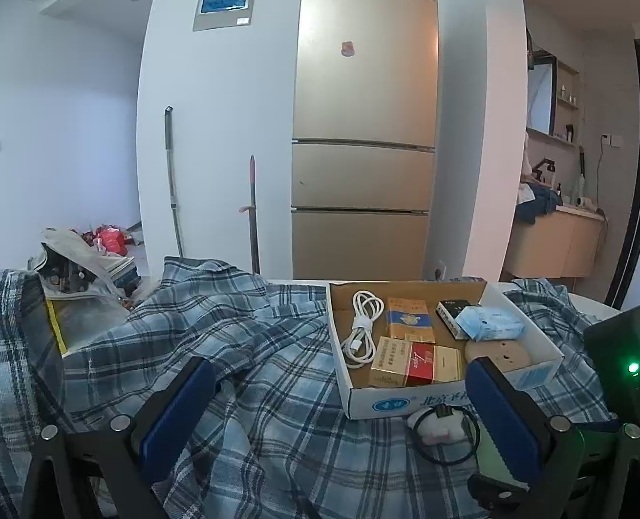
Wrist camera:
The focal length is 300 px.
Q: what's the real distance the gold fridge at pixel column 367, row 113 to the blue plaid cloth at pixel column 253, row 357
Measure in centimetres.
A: Close to 92.7 cm.
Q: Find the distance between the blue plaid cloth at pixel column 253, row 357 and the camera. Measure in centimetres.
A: Somewhere near 29.0 cm.
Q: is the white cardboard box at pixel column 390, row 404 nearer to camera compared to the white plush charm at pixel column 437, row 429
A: no
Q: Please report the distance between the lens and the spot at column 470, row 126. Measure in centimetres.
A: Looks like 115.0 cm.
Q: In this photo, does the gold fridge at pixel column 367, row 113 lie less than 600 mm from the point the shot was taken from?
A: no
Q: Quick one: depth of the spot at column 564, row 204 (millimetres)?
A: Approximately 1297 mm.
